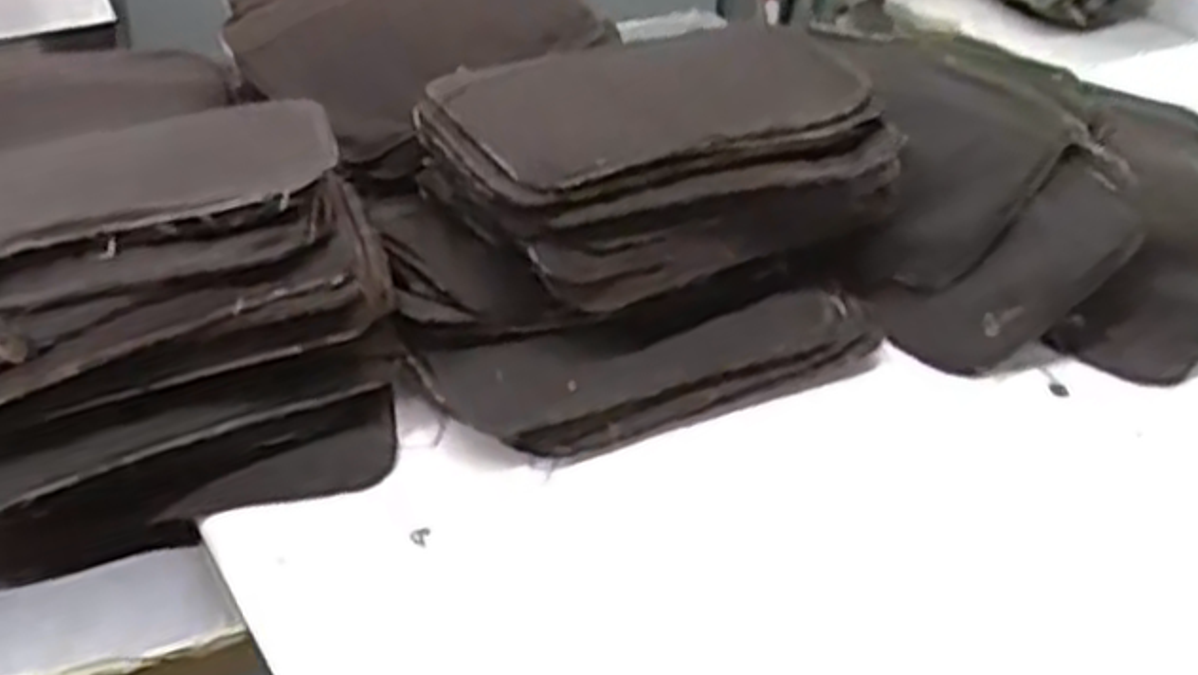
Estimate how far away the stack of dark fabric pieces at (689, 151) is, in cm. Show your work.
Edge pixels: (432, 195), (880, 105)
Real span ≈ 22.4 cm
Span in the image = √((880 − 432)² + (195 − 105)²) = 457 px
Focal length ≈ 1260 px
Depth = focal length × real span ÷ span in the image = 1260 × 22.4 ÷ 457 = 61.8 cm
